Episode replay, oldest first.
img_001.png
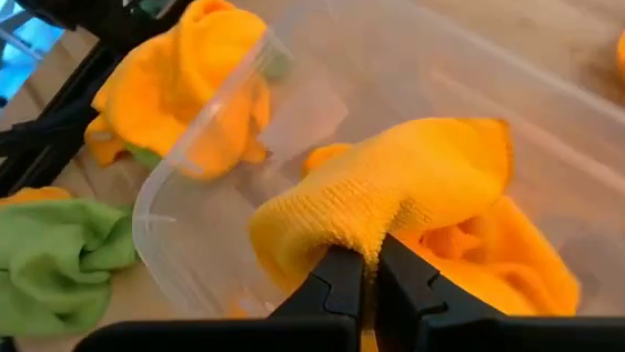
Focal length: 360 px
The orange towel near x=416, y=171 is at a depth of 118 mm.
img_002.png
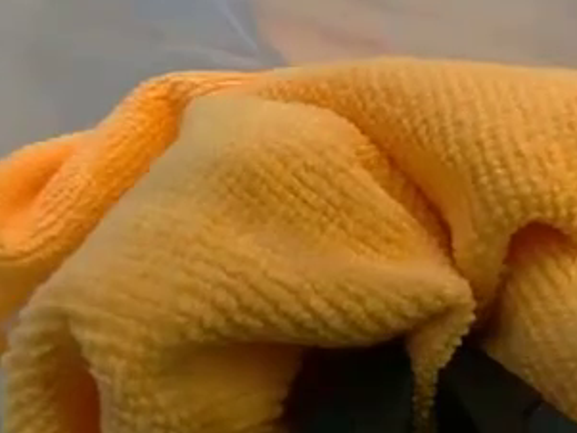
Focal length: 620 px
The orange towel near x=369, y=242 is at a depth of 85 mm.
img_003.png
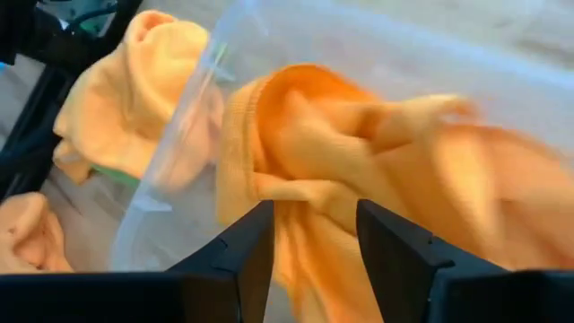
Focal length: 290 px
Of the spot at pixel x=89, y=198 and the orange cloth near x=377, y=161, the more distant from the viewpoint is the spot at pixel x=89, y=198.
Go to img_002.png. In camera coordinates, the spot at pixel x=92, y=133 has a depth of 125 mm.
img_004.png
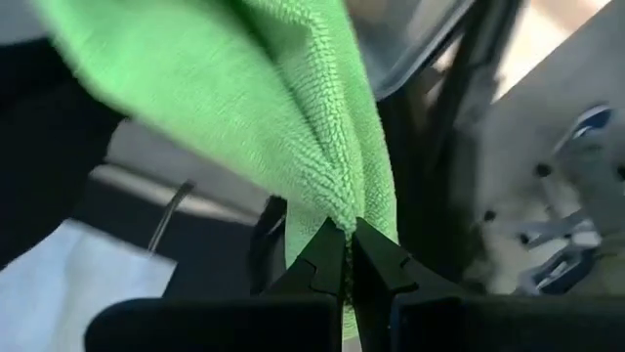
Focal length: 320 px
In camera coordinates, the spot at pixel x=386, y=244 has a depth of 82 mm.
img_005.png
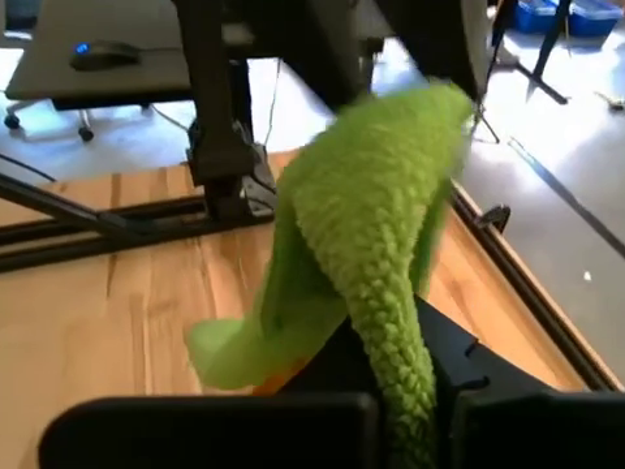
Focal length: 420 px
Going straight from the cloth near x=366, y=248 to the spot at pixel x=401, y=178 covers 17 mm.
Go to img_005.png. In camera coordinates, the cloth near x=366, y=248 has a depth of 82 mm.
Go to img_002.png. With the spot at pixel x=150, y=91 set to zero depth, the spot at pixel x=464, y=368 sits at -45 mm.
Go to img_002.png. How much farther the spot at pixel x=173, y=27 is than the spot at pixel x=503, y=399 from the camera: 111 mm.
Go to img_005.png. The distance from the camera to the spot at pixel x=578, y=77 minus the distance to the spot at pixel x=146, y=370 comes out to 2596 mm.
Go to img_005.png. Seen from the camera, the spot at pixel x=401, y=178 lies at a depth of 86 mm.
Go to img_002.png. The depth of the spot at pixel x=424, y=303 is 80 mm.
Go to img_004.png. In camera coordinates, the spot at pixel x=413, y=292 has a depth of 59 mm.
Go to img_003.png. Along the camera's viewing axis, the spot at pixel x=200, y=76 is 161 mm out.
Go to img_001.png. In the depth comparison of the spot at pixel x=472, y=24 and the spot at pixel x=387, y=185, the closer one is the spot at pixel x=387, y=185.
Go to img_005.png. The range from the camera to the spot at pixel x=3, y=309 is 564 mm.
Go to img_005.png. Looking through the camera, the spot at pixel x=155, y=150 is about 2256 mm away.
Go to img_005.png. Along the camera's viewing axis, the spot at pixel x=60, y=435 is 37 mm out.
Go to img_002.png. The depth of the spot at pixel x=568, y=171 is 81 mm.
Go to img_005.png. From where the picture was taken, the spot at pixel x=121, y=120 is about 2456 mm away.
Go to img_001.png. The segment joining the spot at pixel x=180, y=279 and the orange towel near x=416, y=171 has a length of 138 mm.
